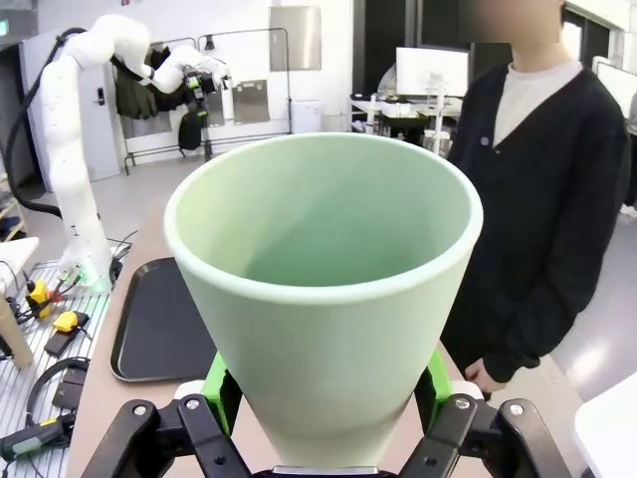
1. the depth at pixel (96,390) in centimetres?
The depth of pixel (96,390) is 47.2 centimeters.
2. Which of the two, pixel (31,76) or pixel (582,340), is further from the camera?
Given pixel (31,76) and pixel (582,340), the farther one from the lens is pixel (31,76).
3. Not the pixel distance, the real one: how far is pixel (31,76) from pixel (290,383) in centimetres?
As the crow flies, pixel (31,76) to pixel (290,383) is 466.6 centimeters.
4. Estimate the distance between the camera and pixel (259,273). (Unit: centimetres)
The image puts pixel (259,273) at a depth of 12.7 centimeters.
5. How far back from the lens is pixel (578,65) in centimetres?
Pixel (578,65) has a depth from the camera of 44.4 centimeters.
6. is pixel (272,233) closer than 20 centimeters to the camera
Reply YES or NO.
YES.
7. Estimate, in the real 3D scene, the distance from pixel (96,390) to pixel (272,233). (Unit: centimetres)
The actual distance between pixel (96,390) and pixel (272,233) is close to 54.0 centimeters.
